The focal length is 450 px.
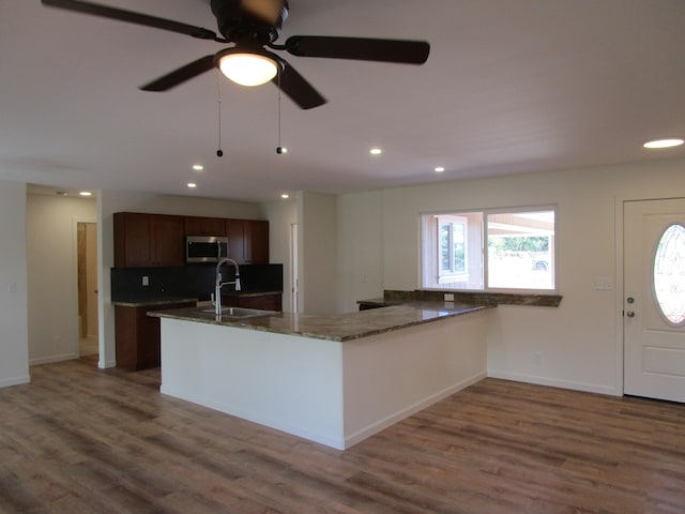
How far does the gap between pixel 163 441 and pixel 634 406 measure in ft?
13.5

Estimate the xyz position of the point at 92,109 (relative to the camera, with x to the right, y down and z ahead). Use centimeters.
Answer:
(-150, -88, 273)

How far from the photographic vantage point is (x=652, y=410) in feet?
13.4

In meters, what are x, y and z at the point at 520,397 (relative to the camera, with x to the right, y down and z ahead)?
(1.76, 1.39, 4.48)

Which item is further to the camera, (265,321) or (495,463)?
(265,321)

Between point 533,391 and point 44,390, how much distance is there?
5.22 meters

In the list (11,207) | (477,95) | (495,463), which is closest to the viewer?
(477,95)

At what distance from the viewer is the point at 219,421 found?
3883 millimetres

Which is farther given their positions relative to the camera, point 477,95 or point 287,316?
point 287,316

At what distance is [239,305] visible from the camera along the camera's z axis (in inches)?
273

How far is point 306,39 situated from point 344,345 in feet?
7.39

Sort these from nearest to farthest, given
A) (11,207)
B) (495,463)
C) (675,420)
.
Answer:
1. (495,463)
2. (675,420)
3. (11,207)

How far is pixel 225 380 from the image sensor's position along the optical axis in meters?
4.12

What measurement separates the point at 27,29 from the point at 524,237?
4735mm

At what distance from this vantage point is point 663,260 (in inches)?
171

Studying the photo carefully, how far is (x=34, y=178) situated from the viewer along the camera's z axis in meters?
5.04

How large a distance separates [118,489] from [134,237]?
3.89 meters

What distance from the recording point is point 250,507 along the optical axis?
100 inches

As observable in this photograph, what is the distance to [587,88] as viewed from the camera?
2424 mm

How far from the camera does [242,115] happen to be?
2871mm

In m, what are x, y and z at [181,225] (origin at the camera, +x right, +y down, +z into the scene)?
(-2.31, -0.45, 6.53)

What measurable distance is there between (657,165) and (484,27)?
349cm

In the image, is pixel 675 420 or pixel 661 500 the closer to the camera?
pixel 661 500
